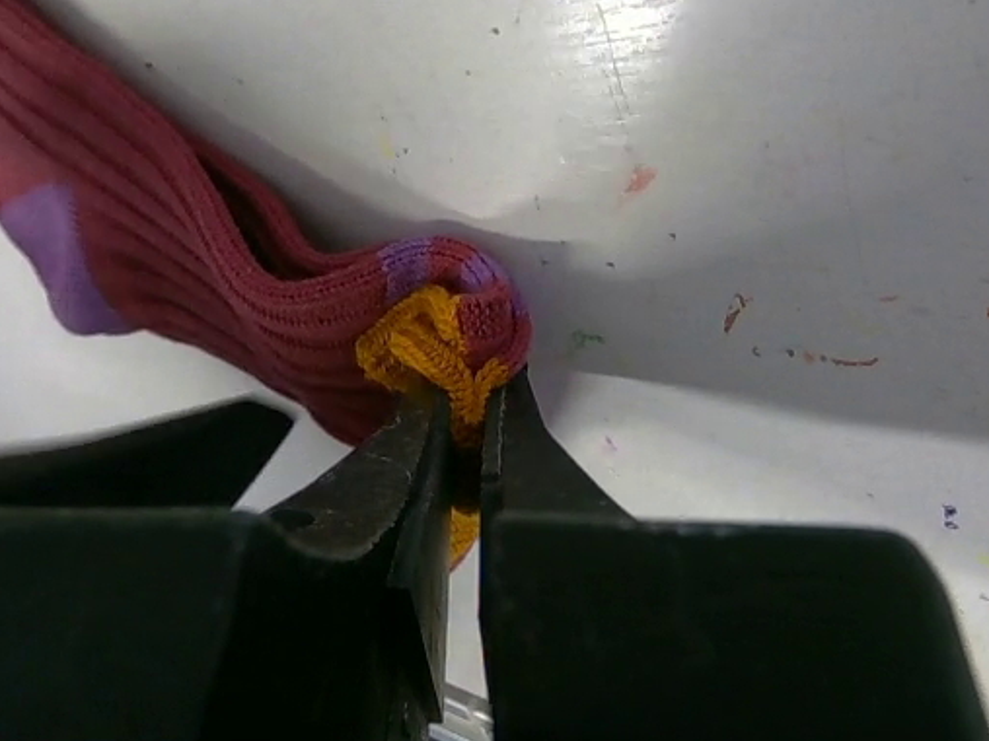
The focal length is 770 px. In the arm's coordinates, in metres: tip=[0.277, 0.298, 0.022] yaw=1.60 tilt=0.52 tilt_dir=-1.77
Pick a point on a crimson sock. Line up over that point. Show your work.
Crimson sock: pixel (145, 230)
Spot straight below the gripper: (504, 342)
Error right in the picture ≈ -0.085 m
Error up in the picture ≈ 0.006 m
Picture right, in the arm's axes = (cos(yaw), sin(yaw)) = (cos(1.60), sin(1.60)) = (-0.029, 1.000)
Picture up, in the arm's axes = (-sin(yaw), cos(yaw)) = (-1.000, -0.029)
Move = error right × picture right + error up × picture up = -0.085 × (-0.029, 1.000) + 0.006 × (-1.000, -0.029) = (-0.004, -0.085) m
New position = tip + move = (0.277, 0.298) + (-0.004, -0.085) = (0.273, 0.213) m
Distance to move = √((-0.004)² + (-0.085)²) = 0.085 m
Lined up before the move (within 0.02 m)? 0.085 ≥ 0.02, so no
